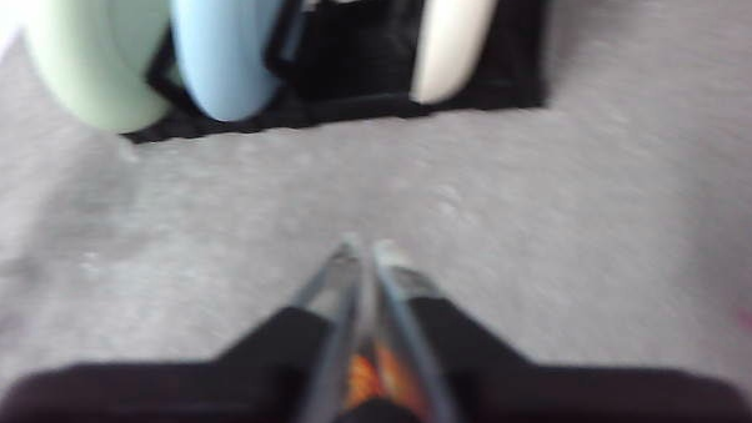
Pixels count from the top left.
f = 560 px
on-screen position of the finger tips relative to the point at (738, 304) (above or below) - Above.
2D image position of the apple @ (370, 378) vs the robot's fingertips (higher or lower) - Lower.
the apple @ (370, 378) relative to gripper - 0.2 cm to the right, 16.3 cm down and 13.2 cm forward.
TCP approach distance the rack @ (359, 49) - 34.7 cm.
